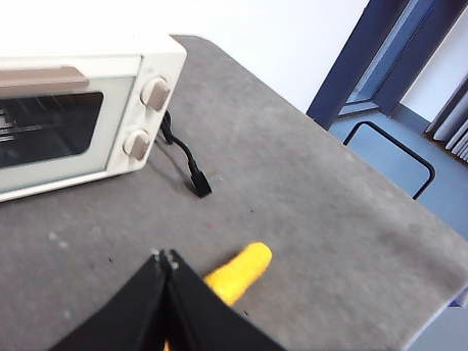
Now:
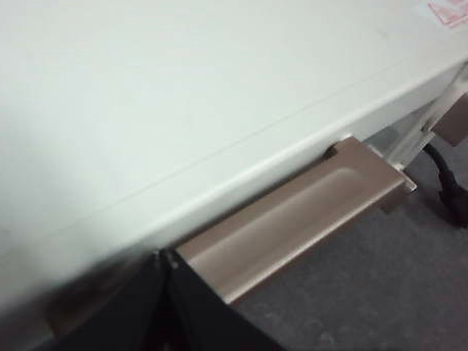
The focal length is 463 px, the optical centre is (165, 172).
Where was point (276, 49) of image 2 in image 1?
[52, 28]
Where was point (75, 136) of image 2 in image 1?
out of view
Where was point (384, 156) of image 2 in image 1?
[123, 110]
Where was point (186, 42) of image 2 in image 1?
[9, 16]
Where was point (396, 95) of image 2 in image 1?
[99, 52]
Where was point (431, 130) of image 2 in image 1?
[149, 102]
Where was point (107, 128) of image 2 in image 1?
out of view
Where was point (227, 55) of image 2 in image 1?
[27, 24]
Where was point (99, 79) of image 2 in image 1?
out of view
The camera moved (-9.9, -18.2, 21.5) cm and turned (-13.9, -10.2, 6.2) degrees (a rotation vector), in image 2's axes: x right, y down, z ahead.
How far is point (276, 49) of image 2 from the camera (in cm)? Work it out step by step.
In image 1: (52, 28)
Lens distortion: small
With the camera's turn undone = (52, 28) rotated by (13.9, 10.2, -6.2) degrees = (107, -91)
Disparity in x = 107 - 276 = -169 px
Pixels from centre = 107 - 165 = -58 px
Depth = (focal length * move right - pixels from centre * move ahead) / disparity = (463 * (-9.9) - (-58) * 21.5) / (-169) = (-4583.7 - (-1247)) / (-169) = -3336.7 / (-169) = 19.7 cm
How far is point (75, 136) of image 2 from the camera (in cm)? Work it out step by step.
In image 1: out of view, so can't triangulate
Estimated depth ~ 15.8 cm
